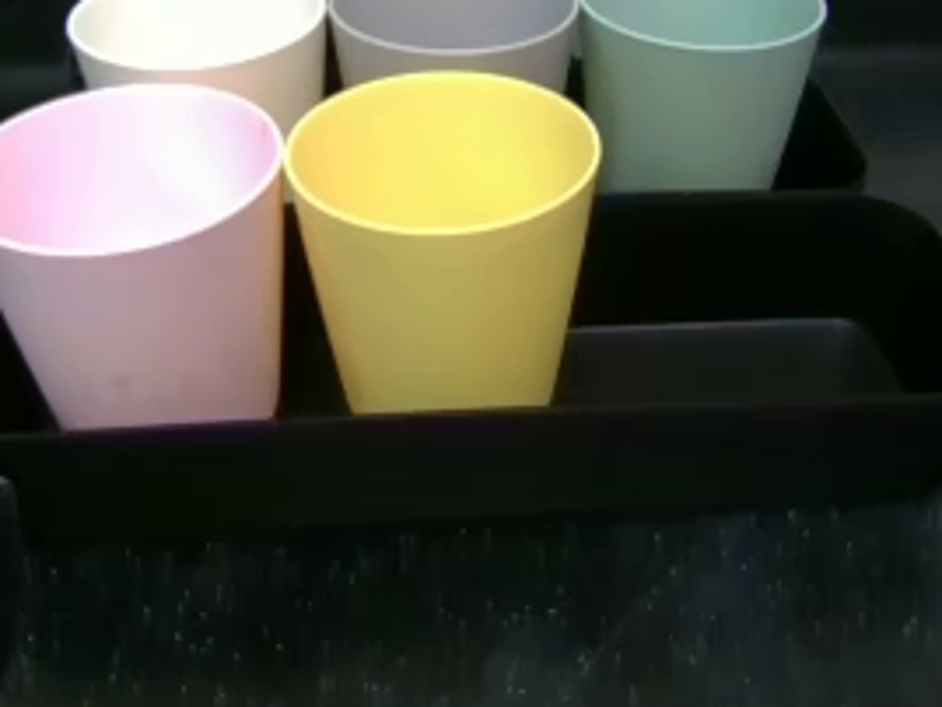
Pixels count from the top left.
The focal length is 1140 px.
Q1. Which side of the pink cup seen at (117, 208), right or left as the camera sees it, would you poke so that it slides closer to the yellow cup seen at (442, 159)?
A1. left

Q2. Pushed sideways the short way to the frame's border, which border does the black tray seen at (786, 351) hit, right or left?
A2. right

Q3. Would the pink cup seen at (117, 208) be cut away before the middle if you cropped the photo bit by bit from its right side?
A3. no

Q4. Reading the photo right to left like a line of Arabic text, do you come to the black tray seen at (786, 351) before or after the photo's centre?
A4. before

